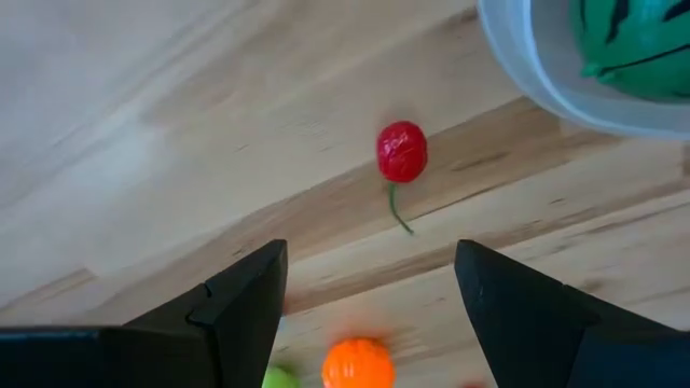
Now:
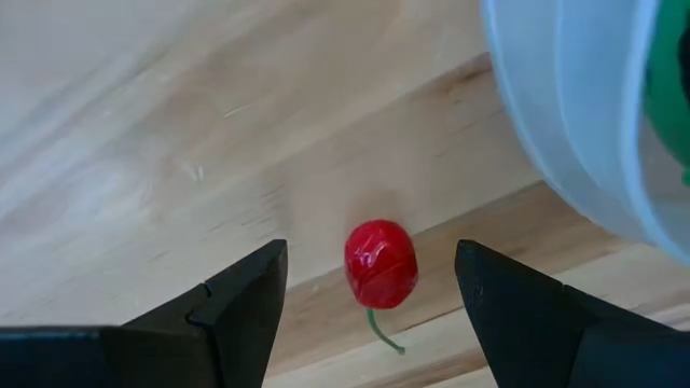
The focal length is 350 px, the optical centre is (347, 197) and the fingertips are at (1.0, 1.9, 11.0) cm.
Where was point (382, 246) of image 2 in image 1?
[404, 136]
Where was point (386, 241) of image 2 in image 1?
[406, 136]
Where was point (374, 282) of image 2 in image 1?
[395, 159]
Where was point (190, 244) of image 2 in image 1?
[264, 138]
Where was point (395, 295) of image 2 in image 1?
[413, 171]
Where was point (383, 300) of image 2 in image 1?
[404, 174]
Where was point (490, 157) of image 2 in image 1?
[483, 78]
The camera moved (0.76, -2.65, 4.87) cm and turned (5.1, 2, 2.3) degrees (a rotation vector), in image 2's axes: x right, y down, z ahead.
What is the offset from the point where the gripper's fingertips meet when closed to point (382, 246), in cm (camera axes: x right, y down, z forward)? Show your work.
Same point in image 1: (404, 136)
Lens distortion: small
Corrected for the turn = (404, 136) rotated by (-5.1, -2, -2.3) degrees = (389, 166)
Parallax in y = 166 - 246 = -80 px
Pixels from centre = 166 - 197 = -31 px
Depth = (focal length × move down - pixels from centre × move ahead) / parallax = (350 × (-2.65) - (-31) × 4.87) / (-80) = (-927.5 - (-150.97)) / (-80) = -776.53 / (-80) = 9.7 cm
Right of the camera = (x - centre x) × depth / focal length = (382 - 347) × 9.7 / 350 = 1.0 cm
Down from the camera = (y - centre y) × depth / focal length = (246 - 197) × 9.7 / 350 = 1.4 cm
Offset = (right, down, depth) - fingertips = (1.0, 1.4, 9.7) - (1.0, 1.9, 11.0) = (0.0, -0.5, -1.3) cm
Would the fingertips close on that exact spot? yes
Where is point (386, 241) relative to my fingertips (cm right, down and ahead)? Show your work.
Same point in image 1: (406, 136)
Lens distortion: small
Corrected for the turn = (406, 136) rotated by (-5.1, -2, -2.3) degrees = (391, 166)
Parallax in y = 166 - 241 = -75 px
Pixels from centre = 166 - 197 = -31 px
Depth = (focal length × move down - pixels from centre × move ahead) / parallax = (350 × (-2.65) - (-31) × 4.87) / (-75) = (-927.5 - (-150.97)) / (-75) = -776.53 / (-75) = 10.4 cm
Right of the camera = (x - centre x) × depth / focal length = (386 - 347) × 10.4 / 350 = 1.2 cm
Down from the camera = (y - centre y) × depth / focal length = (241 - 197) × 10.4 / 350 = 1.3 cm
Offset = (right, down, depth) - fingertips = (1.2, 1.3, 10.4) - (1.0, 1.9, 11.0) = (0.2, -0.6, -0.6) cm
Would the fingertips close on that exact spot? yes
